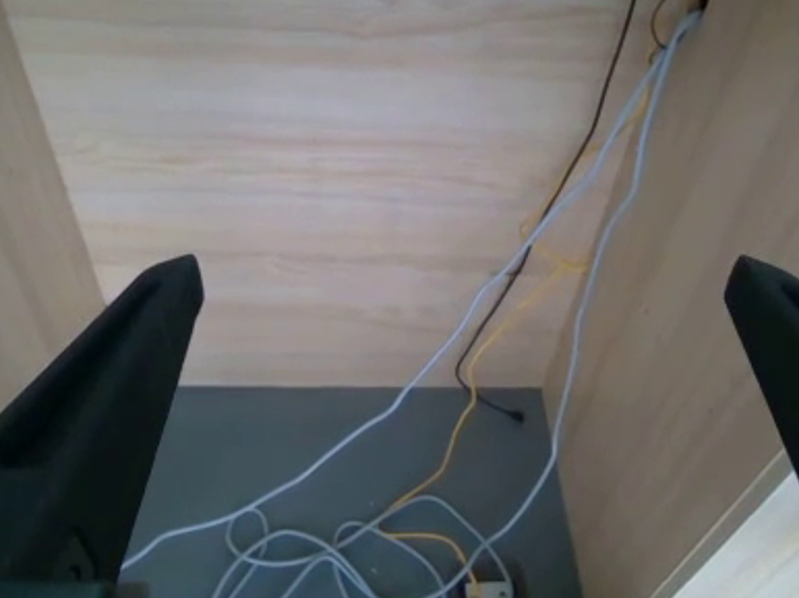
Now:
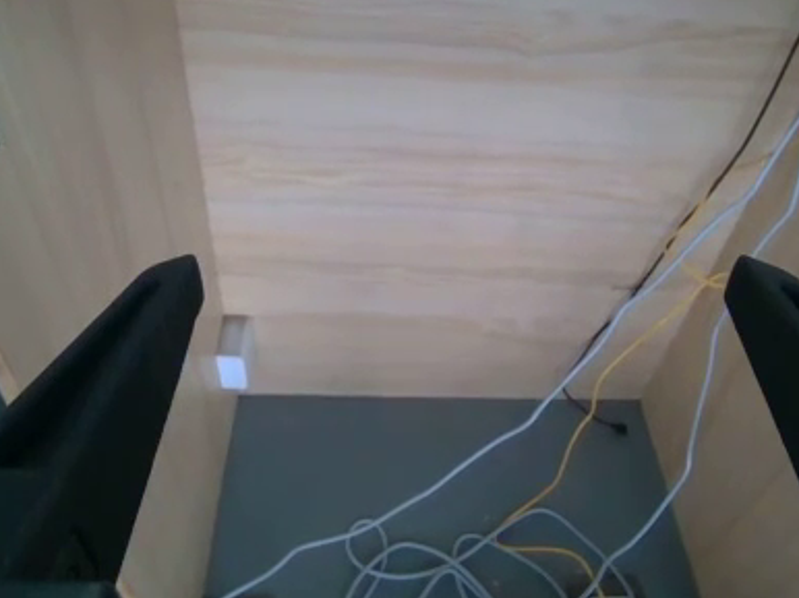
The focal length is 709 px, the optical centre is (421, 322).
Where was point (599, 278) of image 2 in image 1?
[475, 264]
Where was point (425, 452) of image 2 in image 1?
[315, 439]
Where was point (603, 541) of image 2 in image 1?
[483, 526]
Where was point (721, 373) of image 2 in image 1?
[593, 356]
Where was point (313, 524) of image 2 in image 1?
[194, 510]
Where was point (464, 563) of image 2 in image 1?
[342, 550]
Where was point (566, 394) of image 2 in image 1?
[460, 381]
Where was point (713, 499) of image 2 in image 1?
[589, 485]
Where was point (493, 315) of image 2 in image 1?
[376, 302]
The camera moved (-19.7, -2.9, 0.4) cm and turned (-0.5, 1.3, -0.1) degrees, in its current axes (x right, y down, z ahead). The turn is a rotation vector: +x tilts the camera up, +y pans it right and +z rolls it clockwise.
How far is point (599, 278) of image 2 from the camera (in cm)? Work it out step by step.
Match in image 1: (475, 264)
Lens distortion: small
With the camera's turn undone = (475, 264) rotated by (0.5, -1.3, 0.1) degrees = (459, 258)
Shift in x = 459 - 599 = -140 px
Pixels from centre = 459 - 421 = 38 px
Depth = (focal length * move right - pixels from centre * move ahead) / shift = (709 * (-19.7) - 38 * 0.4) / (-140) = (-13967.3 - 15.2) / (-140) = -13982.5 / (-140) = 99.9 cm
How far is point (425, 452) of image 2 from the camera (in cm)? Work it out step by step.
Match in image 1: (315, 439)
Lens distortion: small
With the camera's turn undone = (315, 439) rotated by (0.5, -1.3, 0.1) degrees = (298, 433)
Shift in x = 298 - 425 = -127 px
Pixels from centre = 298 - 421 = -123 px
Depth = (focal length * move right - pixels from centre * move ahead) / shift = (709 * (-19.7) - (-123) * 0.4) / (-127) = (-13967.3 - (-49.2)) / (-127) = -13918.1 / (-127) = 109.6 cm
